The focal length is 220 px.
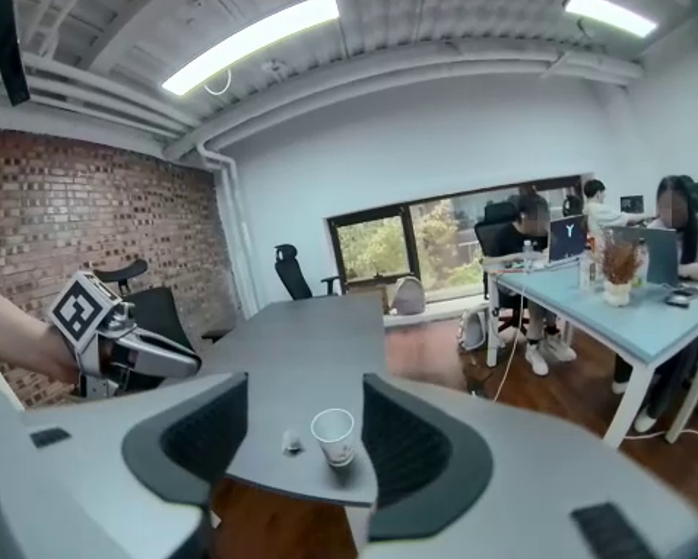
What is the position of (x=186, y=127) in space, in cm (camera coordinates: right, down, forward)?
(-157.9, -154.2, 153.4)

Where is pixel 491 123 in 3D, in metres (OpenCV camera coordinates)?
(1.652, -1.662, 1.972)

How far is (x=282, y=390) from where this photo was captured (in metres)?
0.57

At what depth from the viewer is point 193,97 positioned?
143.5cm

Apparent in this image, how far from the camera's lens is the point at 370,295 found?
1322mm

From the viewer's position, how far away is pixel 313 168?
88.06 inches

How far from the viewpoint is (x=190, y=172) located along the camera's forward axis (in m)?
1.94

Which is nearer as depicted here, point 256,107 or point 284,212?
point 256,107

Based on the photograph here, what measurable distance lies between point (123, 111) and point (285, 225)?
1.97 metres

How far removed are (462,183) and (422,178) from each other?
1.439 ft

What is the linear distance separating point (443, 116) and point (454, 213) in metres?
1.08

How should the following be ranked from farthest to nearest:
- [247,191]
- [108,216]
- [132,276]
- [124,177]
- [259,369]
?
[247,191] > [124,177] > [108,216] > [132,276] > [259,369]

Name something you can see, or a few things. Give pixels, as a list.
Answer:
- cup (335, 435)

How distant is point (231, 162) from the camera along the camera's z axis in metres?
2.06

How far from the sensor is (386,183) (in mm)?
2234

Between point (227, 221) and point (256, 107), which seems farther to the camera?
point (227, 221)

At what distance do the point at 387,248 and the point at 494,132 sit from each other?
1812 mm

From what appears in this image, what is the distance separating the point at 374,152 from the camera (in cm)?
215.2
